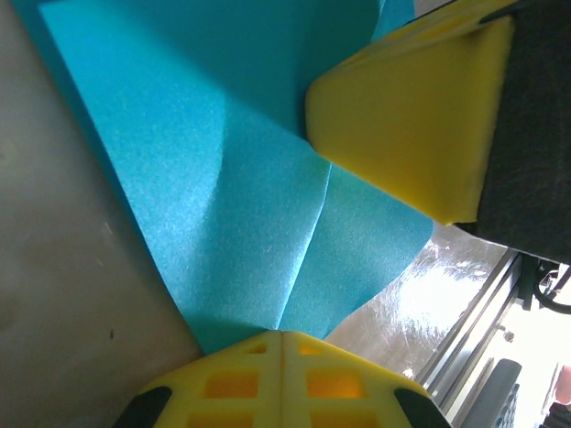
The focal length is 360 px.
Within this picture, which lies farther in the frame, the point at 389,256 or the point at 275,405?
the point at 389,256

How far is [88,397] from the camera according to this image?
63 millimetres

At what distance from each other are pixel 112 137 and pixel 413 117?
0.163 feet

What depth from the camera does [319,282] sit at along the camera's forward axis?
102 mm

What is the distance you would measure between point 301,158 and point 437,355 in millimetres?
155

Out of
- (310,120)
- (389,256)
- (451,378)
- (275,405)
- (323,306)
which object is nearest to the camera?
(275,405)

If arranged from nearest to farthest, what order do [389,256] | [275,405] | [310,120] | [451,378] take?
[275,405], [310,120], [389,256], [451,378]

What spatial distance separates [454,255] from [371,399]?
130 millimetres

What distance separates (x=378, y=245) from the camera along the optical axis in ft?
0.391

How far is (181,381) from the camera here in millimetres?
65

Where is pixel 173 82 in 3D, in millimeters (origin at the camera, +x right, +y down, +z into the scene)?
(-19, -22, 61)

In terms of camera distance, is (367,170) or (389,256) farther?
(389,256)

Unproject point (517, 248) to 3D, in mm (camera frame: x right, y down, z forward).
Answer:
(42, 6, 66)

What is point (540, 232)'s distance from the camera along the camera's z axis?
6.4 cm

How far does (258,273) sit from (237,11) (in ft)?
0.178

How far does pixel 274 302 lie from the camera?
9.0cm

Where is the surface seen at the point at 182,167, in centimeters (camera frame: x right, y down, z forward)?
(-1.9, -0.8, 6.5)

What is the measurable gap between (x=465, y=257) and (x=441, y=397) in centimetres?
8.8

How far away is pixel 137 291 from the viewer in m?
0.066

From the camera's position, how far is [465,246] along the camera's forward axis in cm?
18.0

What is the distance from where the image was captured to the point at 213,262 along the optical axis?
0.075 metres

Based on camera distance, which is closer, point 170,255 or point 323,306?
point 170,255
